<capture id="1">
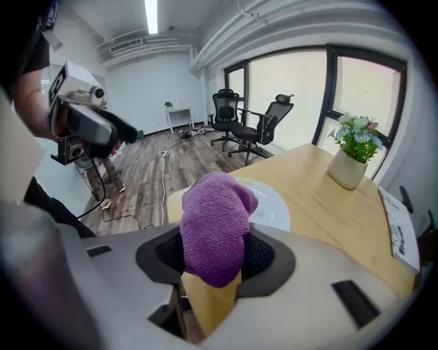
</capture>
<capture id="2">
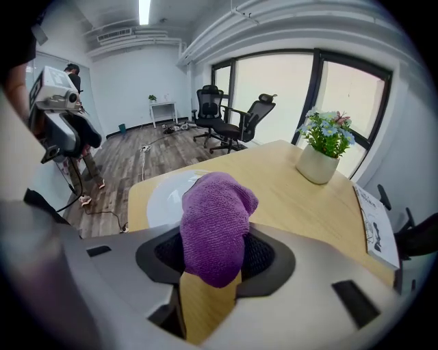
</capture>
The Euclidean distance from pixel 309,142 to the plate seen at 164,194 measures 35 centimeters.
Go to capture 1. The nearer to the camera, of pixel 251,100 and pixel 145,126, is pixel 251,100.
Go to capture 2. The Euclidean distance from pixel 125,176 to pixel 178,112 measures 302 centimeters.
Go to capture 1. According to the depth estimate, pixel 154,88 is 249 centimeters from the camera.
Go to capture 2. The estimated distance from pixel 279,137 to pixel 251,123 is 58 centimeters.
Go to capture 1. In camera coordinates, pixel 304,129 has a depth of 121 centimeters.
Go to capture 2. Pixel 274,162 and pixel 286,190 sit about 11 centimeters from each other.
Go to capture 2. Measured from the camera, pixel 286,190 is 19 centimeters away.
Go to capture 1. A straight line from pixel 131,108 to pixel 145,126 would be 79 centimeters long.
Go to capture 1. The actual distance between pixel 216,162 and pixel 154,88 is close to 327 centimeters.
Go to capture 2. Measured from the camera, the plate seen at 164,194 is 17 centimeters away.
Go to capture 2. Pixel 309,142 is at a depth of 20 centimeters.
